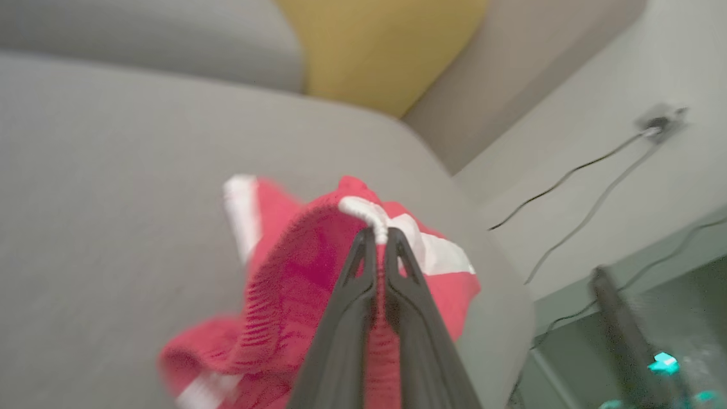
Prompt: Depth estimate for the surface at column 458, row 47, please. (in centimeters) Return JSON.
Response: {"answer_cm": 76.2}

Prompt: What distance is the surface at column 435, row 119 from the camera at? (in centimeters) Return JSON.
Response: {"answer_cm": 89.4}

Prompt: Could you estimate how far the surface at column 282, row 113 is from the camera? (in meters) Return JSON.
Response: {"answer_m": 0.418}

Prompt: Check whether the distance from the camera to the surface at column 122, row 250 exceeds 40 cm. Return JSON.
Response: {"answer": false}

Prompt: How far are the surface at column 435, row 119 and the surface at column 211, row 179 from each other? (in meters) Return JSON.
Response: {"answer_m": 0.739}

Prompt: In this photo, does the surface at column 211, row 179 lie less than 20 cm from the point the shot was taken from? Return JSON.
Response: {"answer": false}

